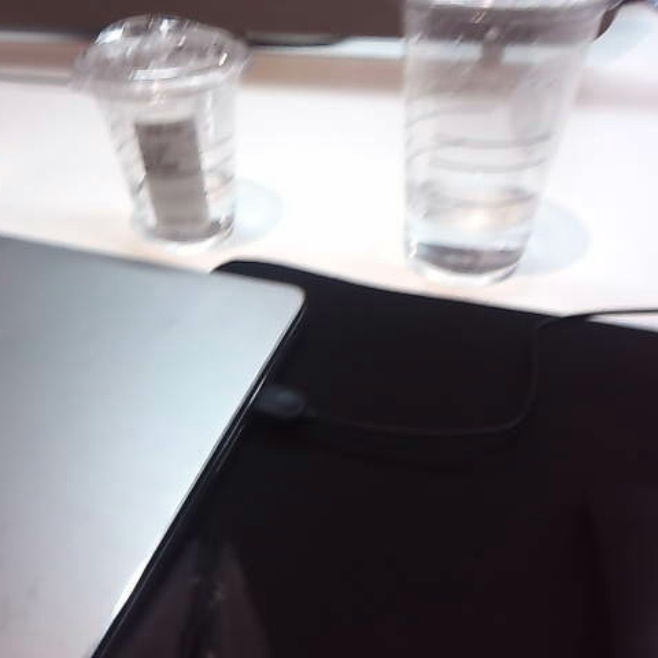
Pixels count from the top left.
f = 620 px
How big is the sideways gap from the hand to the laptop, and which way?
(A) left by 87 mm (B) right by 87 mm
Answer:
(A) left by 87 mm
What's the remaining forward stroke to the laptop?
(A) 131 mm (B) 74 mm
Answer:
(A) 131 mm
